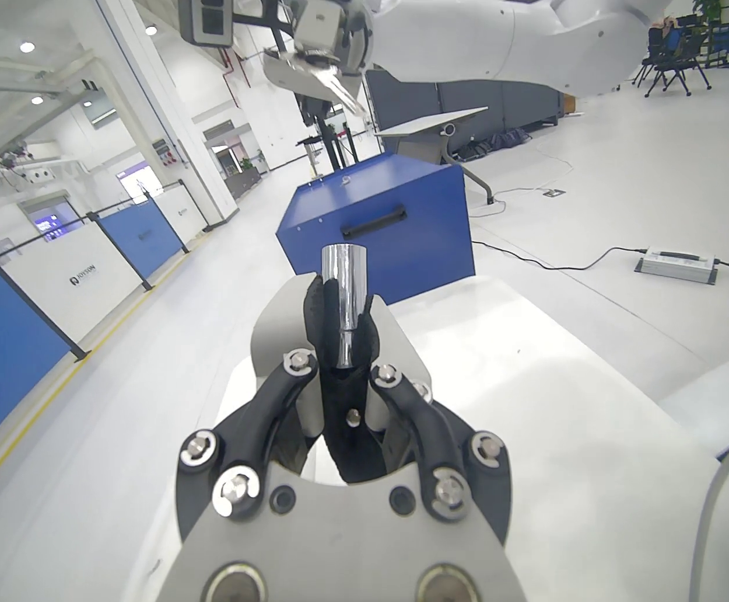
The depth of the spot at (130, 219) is 370.7 centimetres.
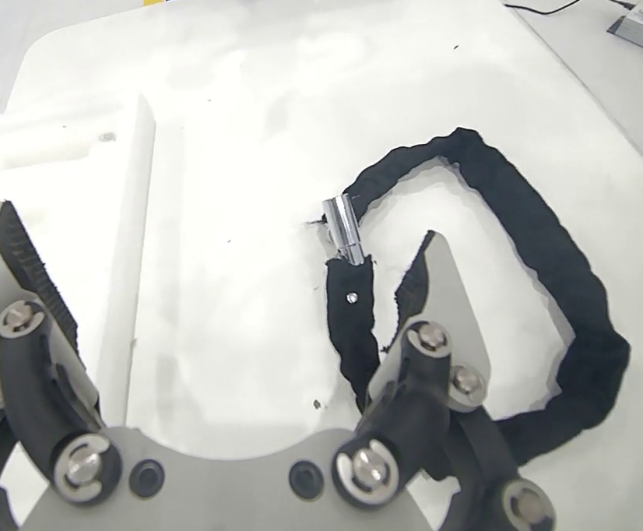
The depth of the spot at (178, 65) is 39.0 centimetres.
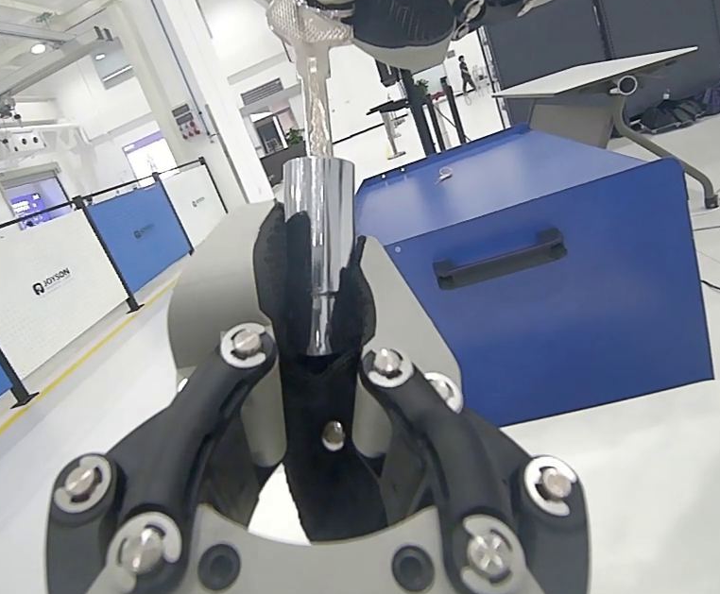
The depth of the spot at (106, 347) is 342.9 centimetres.
